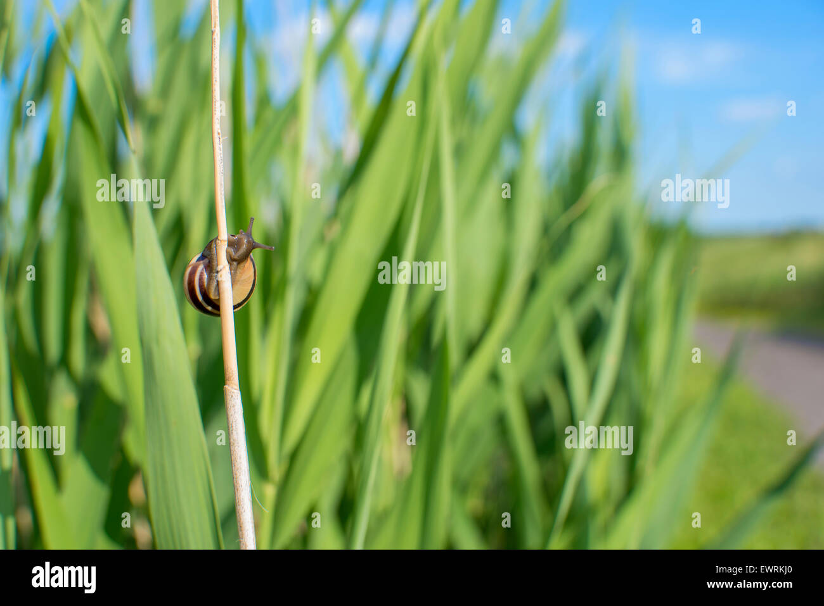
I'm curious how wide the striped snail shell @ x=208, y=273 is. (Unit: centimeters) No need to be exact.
Looks like 2 centimeters.
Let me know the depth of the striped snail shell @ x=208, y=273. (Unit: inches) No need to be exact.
7 inches from the camera.
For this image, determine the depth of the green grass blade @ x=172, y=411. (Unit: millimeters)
About 188 millimeters from the camera.
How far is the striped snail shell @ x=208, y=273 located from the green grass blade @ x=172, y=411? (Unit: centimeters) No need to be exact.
Estimated: 4 centimeters.
